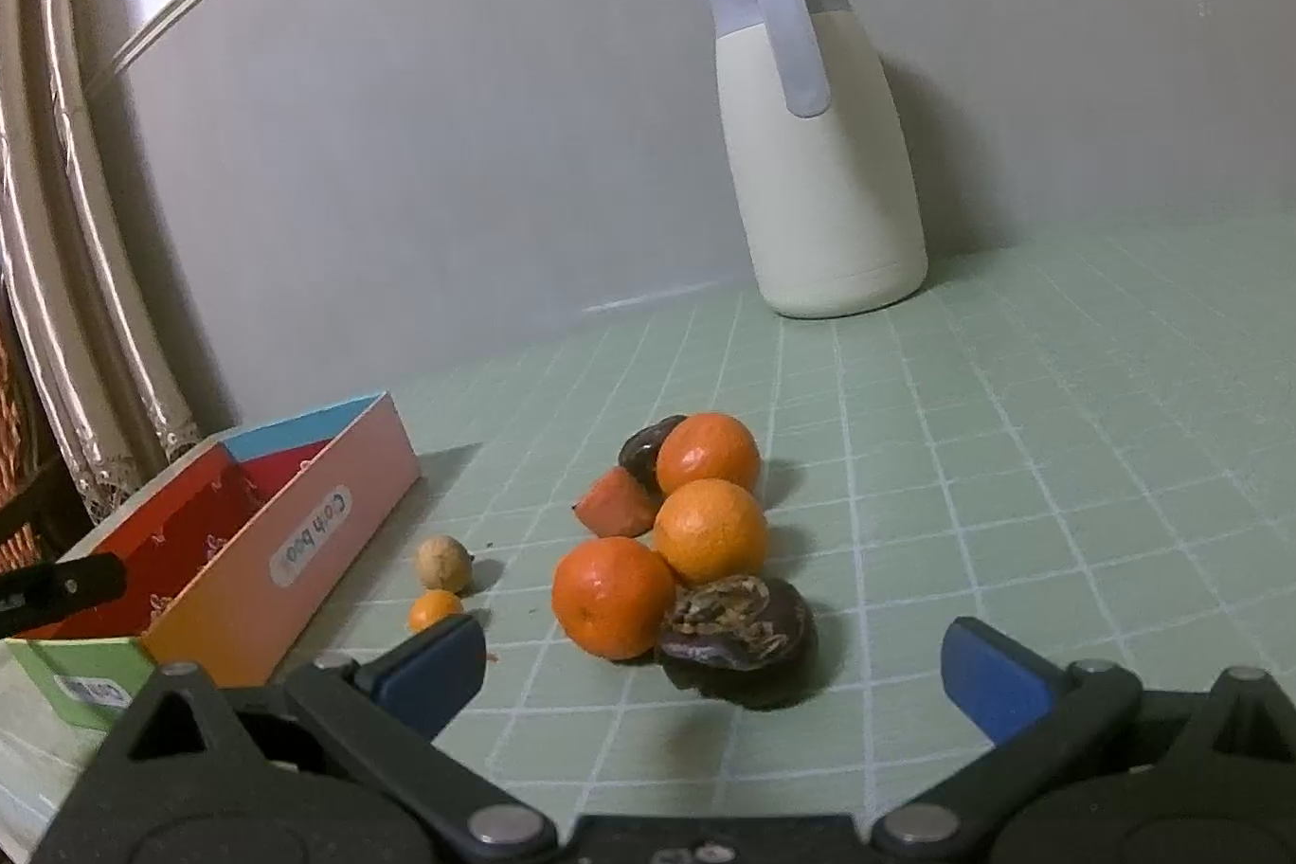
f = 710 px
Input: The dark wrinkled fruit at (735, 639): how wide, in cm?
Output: 4.4 cm
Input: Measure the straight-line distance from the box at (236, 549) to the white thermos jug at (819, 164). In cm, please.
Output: 40.3 cm
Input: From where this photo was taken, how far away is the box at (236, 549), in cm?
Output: 25.0 cm
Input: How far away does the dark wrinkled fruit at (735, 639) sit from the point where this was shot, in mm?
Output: 187 mm
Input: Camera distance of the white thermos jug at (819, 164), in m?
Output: 0.434 m
